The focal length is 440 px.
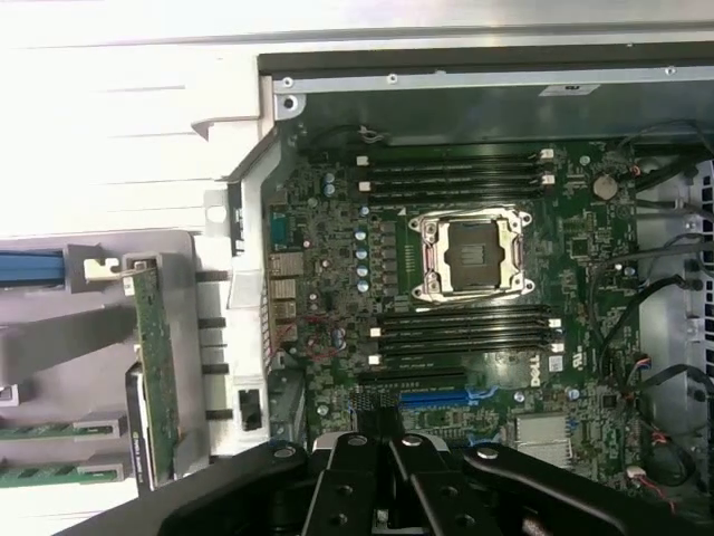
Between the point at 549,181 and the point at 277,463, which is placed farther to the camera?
the point at 549,181

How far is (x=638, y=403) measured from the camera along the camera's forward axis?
1.211ft

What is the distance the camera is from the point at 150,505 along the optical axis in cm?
7.8

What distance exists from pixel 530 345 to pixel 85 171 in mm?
402

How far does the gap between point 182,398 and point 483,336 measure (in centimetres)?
25.7

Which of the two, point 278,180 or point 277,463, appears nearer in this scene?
point 277,463

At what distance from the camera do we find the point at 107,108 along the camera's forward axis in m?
0.368

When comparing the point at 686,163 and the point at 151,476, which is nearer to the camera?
the point at 151,476

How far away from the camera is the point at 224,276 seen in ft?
1.230

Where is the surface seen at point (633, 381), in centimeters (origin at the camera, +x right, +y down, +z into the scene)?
(23.5, 9.2, 36.9)

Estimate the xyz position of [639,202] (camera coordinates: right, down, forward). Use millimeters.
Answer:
(245, -61, 376)

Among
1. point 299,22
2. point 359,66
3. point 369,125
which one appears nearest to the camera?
point 359,66

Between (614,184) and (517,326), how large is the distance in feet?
0.464

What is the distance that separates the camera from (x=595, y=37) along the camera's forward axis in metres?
0.375

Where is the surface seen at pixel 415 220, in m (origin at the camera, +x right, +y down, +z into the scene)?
(0.049, -0.043, 0.359)

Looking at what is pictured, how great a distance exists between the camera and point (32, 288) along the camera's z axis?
1.039 feet

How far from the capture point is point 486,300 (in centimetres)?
36.2

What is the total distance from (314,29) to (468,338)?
0.291 meters

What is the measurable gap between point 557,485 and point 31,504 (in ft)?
1.500

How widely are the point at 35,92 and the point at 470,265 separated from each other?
39.2cm

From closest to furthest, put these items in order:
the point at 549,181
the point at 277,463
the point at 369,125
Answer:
the point at 277,463, the point at 369,125, the point at 549,181

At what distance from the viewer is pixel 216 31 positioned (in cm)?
36.9

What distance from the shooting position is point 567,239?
1.198ft
